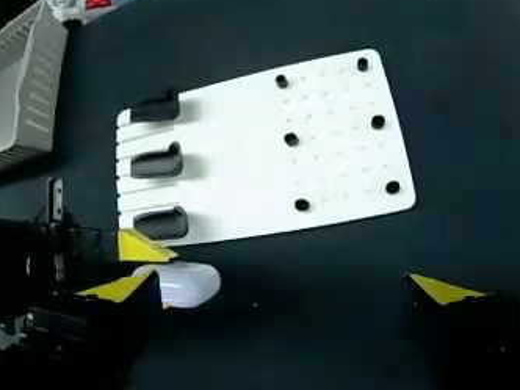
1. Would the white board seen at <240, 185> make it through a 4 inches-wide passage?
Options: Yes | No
No
